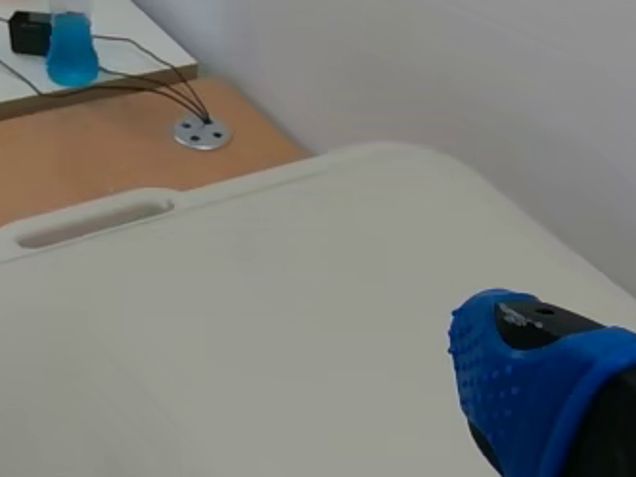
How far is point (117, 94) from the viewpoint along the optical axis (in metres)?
0.966

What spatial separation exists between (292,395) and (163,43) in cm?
80.3

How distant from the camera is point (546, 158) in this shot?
68.6 centimetres

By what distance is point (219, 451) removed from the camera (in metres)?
0.346

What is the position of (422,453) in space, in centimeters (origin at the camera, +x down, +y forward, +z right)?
(10.5, 36.8, 5.0)

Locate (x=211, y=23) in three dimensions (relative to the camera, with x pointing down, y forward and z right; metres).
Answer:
(-0.293, 1.039, -0.147)

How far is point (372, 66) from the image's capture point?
821mm

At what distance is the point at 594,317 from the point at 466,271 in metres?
0.078

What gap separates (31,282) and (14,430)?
0.095 meters

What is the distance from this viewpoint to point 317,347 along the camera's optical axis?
40.7 cm

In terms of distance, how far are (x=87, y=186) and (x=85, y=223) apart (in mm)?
373

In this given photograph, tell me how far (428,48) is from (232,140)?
28.3 cm

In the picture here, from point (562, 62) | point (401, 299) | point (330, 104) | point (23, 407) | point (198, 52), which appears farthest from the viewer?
point (198, 52)

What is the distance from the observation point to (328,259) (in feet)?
1.517

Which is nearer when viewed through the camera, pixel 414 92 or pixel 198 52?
pixel 414 92

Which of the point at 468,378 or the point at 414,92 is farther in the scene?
the point at 414,92

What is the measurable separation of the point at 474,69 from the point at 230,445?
0.483m

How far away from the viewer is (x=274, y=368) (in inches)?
15.38

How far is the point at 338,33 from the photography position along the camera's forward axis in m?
0.847

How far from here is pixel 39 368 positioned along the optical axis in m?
0.359

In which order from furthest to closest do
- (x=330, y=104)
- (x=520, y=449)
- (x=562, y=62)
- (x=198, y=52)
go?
1. (x=198, y=52)
2. (x=330, y=104)
3. (x=562, y=62)
4. (x=520, y=449)

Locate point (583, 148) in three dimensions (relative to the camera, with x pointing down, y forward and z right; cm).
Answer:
(-7.3, 65.5, 21.5)

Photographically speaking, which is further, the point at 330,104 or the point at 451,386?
the point at 330,104
